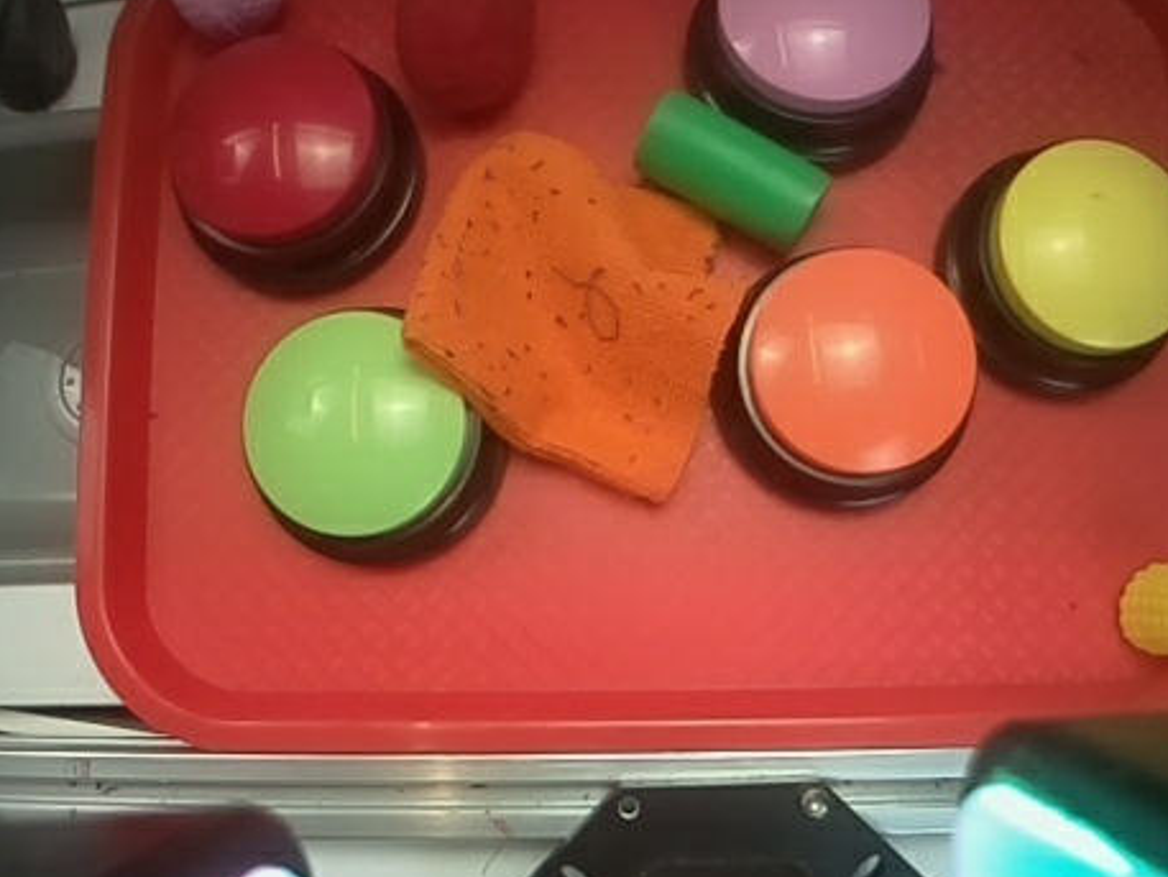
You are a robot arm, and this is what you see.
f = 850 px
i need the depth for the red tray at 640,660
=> Maybe 28.7 cm.
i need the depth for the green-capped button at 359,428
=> Maybe 25.2 cm.
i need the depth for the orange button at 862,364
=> Maybe 25.6 cm.
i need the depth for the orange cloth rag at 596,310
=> Maybe 26.2 cm.
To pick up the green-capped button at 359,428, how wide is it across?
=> Roughly 6.1 cm.
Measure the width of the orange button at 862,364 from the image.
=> I'd put it at 7.3 cm.
